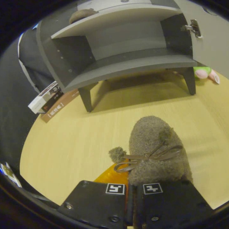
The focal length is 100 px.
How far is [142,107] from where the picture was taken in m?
0.292

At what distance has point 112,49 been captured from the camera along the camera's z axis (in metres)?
0.403

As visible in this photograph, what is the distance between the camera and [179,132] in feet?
0.614

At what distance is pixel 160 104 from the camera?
278mm

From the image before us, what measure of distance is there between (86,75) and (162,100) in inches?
9.78

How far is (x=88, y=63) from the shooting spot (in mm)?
387

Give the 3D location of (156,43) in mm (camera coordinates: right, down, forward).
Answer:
(179, -398, 338)

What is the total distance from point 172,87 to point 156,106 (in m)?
0.138

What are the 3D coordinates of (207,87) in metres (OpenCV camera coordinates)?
(0.347, -0.122, 0.254)

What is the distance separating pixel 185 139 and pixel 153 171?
137 mm

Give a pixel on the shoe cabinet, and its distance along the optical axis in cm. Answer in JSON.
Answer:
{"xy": [129, 47], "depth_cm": 38.3}

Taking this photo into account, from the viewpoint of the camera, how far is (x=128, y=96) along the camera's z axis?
363 mm

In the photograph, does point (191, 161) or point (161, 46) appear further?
point (161, 46)

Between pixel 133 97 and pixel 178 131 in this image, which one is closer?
pixel 178 131

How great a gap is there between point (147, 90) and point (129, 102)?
0.091 m

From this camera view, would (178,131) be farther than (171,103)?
No

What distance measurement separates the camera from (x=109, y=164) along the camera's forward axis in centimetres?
18.2

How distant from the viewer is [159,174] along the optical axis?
0.075 m
